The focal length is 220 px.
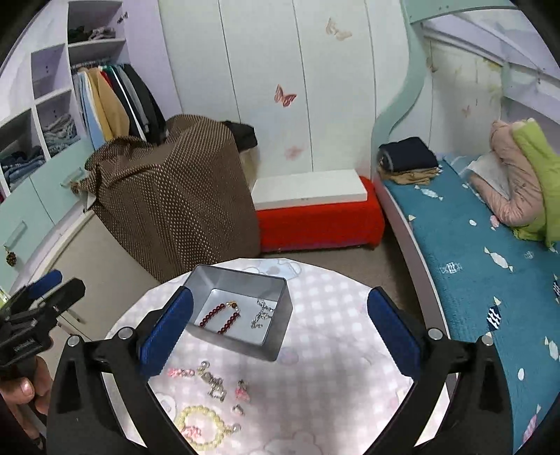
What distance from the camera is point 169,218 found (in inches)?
24.52

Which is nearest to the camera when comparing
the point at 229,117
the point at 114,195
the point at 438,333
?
the point at 438,333

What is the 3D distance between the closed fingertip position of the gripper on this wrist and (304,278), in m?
0.218

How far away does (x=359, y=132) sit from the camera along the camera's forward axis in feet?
3.683

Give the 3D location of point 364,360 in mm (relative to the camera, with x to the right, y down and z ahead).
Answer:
(107, 166, 219)

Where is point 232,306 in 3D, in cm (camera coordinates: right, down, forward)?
(-7.4, 12.2, 31.5)

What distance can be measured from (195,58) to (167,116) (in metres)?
0.393

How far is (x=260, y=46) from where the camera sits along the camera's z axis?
846 millimetres

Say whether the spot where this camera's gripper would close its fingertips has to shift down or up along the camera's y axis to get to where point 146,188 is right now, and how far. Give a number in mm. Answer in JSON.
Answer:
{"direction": "up", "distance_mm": 163}

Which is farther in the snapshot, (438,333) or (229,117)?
(229,117)

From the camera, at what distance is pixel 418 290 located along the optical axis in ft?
2.242

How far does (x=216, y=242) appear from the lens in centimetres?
75.8

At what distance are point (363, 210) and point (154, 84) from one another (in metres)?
1.398

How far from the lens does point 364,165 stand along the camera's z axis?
125.1cm

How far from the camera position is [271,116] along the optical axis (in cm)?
111.7

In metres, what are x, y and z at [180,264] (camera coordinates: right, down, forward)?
(-0.386, 0.140, 0.769)

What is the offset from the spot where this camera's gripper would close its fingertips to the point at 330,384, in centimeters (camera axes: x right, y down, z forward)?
(6.0, 15.1, 7.5)

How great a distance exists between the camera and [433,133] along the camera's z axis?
1021 mm

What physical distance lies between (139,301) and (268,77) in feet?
3.830

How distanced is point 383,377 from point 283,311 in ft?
0.514

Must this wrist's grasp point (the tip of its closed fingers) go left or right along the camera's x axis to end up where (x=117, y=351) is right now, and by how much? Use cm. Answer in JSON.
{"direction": "left", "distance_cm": 5.8}

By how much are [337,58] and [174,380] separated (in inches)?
53.75

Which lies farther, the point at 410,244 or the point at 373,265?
the point at 373,265

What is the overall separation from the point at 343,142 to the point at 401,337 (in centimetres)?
128.3

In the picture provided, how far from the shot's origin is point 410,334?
0.064 m

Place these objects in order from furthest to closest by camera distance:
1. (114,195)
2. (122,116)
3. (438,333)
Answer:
1. (122,116)
2. (114,195)
3. (438,333)
